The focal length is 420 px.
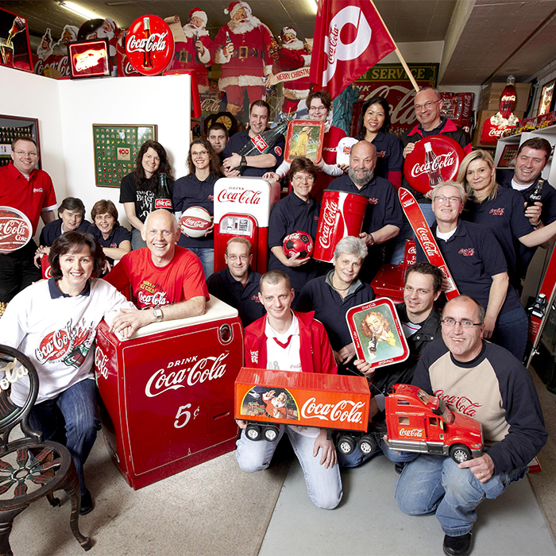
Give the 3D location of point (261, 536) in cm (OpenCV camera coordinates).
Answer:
(-8, 132, 214)

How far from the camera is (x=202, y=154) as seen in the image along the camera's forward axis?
3.75 meters

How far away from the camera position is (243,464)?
244 cm

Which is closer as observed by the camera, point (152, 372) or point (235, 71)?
point (152, 372)

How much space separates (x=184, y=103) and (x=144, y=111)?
537 mm

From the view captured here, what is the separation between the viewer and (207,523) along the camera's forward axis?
7.27 ft

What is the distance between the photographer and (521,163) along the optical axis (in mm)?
3104

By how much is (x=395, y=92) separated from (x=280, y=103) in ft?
9.48

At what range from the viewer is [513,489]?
252 cm

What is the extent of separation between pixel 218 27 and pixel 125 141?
4.89m

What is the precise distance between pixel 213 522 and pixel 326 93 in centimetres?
335

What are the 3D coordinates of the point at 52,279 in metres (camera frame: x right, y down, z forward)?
(-1.21, 0.01, 2.25)

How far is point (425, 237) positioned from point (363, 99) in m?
7.05

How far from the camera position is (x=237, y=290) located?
313cm

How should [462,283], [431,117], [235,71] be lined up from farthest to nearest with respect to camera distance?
1. [235,71]
2. [431,117]
3. [462,283]

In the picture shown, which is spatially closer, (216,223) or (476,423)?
(476,423)

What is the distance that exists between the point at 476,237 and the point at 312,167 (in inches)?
51.9

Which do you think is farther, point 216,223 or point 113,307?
point 216,223

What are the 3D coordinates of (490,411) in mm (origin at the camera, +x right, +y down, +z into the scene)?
(1040, 651, 2051)

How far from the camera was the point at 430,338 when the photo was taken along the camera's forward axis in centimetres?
250

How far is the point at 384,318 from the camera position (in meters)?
2.44

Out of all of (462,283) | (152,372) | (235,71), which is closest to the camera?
(152,372)

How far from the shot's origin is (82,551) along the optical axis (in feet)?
6.66
